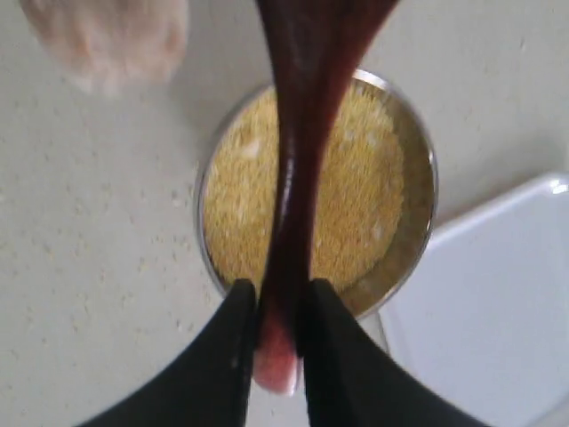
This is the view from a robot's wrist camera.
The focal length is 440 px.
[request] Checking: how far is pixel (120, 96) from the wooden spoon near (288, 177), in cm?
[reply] 17.2 cm
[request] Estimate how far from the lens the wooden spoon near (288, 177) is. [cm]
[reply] 10.3 cm
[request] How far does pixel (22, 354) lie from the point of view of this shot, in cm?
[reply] 25.7 cm
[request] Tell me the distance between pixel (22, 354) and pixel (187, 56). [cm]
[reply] 19.6 cm
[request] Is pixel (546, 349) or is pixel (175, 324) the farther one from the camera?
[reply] pixel (546, 349)
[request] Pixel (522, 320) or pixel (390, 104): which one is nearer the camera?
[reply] pixel (390, 104)
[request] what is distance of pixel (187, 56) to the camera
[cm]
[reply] 24.6 cm
